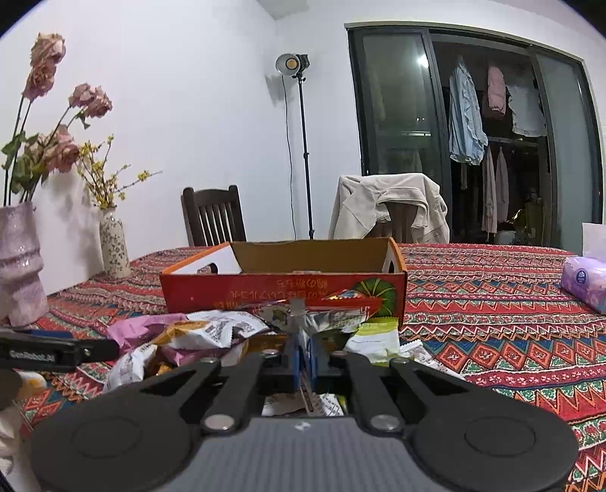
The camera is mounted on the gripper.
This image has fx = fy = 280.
> How far back from the point at x=168, y=362 is the point at x=423, y=209 along the optical axis in centimetres? Reply in plain English.
by 93.5 cm
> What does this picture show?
A robot gripper faces a pile of wrapped packets and an open box on a table with a patterned cloth, with vases of flowers, chairs, a lamp on a stand and hanging clothes around it.
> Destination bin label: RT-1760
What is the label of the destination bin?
RT-1760
> Need depth of the beige jacket located at x=361, y=200 from the camera. Give it in centimetres. Reply in plain English.
I'd say 126.5 cm.
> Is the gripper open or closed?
The gripper looks closed, with its fingertips together.
> Please tell me the depth of the point at x=380, y=248 as seen from the camera. Give it in centimetres. Reply in plain English.
Approximately 50.0 cm.
> What's the depth of the point at x=537, y=250 in this frame in centimetres? Reply in plain English.
Around 59.6 cm.
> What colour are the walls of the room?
The walls are white.
